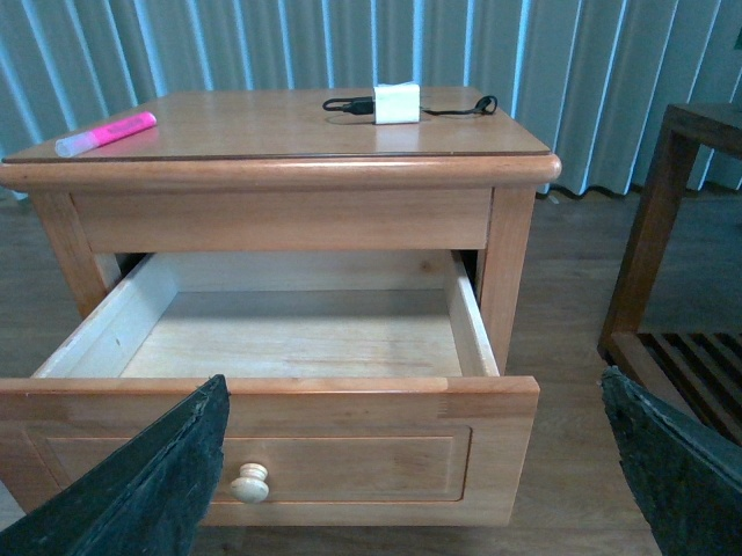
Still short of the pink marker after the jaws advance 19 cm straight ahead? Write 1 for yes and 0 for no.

1

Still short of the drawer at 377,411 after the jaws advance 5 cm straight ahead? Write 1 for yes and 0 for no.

1

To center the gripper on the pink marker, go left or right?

left

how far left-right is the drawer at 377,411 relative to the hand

left 0.5 cm

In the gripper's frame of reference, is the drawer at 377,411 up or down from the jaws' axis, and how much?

down 13.8 cm

